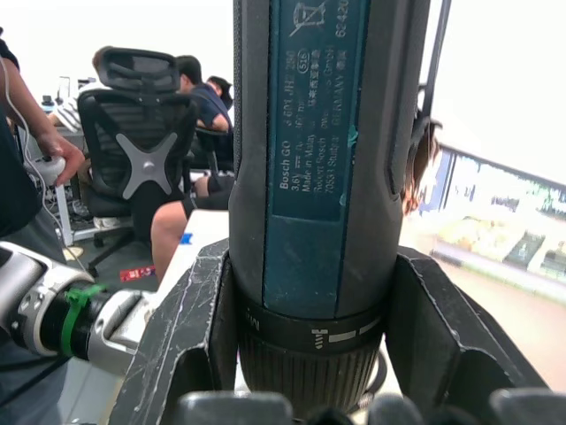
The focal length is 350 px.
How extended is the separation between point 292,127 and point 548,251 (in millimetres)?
613

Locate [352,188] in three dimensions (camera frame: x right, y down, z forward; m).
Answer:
(0.012, -0.004, 0.062)

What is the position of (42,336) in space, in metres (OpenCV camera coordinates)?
(-0.172, 0.088, 0.245)

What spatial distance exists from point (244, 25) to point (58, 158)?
707 millimetres

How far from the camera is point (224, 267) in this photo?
2.93 inches

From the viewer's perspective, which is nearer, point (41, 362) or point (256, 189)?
point (256, 189)

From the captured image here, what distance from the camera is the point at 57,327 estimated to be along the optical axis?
0.797ft

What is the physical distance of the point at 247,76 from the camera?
62 millimetres

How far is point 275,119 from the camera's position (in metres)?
0.061

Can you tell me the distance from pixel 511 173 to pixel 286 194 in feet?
4.128

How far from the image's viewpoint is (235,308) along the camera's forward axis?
7.9cm

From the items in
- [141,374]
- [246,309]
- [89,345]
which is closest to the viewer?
[141,374]

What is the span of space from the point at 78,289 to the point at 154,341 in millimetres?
238

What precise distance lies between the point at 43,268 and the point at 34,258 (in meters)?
0.012

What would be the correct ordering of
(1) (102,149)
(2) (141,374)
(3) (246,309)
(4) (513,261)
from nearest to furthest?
(2) (141,374), (3) (246,309), (4) (513,261), (1) (102,149)

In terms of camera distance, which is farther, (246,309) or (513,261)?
(513,261)

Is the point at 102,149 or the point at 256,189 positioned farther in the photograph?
the point at 102,149

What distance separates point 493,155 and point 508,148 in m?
0.055

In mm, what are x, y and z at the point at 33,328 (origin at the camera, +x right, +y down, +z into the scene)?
(-176, 81, 241)

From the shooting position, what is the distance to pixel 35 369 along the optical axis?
10.52 inches

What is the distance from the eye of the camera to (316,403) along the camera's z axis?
0.082 m

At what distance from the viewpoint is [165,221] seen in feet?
4.037

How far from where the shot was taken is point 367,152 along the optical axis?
0.061 meters
